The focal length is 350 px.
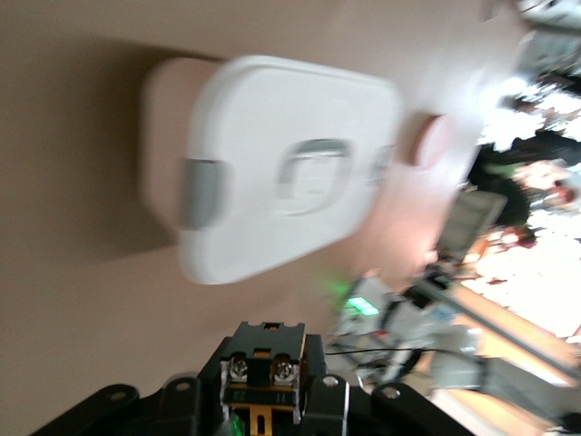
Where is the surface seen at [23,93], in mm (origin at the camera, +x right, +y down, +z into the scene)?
(-240, -114, 310)

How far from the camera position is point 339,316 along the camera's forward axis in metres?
1.178

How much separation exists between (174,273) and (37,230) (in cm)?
20.6

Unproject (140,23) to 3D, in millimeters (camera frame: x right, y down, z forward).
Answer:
(-155, -201, 354)

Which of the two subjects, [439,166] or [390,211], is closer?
[390,211]

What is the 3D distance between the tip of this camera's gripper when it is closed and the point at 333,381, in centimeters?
5.3

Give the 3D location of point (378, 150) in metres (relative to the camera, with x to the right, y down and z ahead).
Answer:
(0.125, -0.105, 0.518)

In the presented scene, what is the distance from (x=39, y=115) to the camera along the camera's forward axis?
326mm

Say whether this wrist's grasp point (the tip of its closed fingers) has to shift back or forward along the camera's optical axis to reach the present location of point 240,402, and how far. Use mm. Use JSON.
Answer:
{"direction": "back", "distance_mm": 47}

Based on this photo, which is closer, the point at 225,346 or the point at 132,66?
the point at 225,346

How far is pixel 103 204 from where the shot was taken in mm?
409

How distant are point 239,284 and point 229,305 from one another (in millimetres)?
48

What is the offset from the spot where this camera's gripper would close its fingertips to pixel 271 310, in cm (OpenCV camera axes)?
(-4.0, 14.4, 65.8)

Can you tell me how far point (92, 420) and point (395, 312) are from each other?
3.572ft

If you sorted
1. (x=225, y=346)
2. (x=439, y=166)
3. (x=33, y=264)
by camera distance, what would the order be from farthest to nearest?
(x=439, y=166) → (x=33, y=264) → (x=225, y=346)

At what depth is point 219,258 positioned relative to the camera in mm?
357

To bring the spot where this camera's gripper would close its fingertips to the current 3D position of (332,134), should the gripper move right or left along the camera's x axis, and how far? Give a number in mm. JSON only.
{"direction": "right", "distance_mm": 56}

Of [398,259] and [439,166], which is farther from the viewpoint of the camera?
[398,259]

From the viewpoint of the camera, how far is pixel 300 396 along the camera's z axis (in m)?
0.126

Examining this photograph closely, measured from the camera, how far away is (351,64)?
2.066ft

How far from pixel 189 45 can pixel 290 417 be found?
1.332 ft

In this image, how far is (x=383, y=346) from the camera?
1.126 meters

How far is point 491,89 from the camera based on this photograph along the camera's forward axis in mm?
1322

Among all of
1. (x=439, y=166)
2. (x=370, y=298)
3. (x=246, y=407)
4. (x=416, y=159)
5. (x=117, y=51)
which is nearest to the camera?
(x=246, y=407)

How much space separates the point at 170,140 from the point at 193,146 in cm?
4.4

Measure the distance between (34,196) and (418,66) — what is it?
795 mm

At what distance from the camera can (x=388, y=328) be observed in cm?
109.7
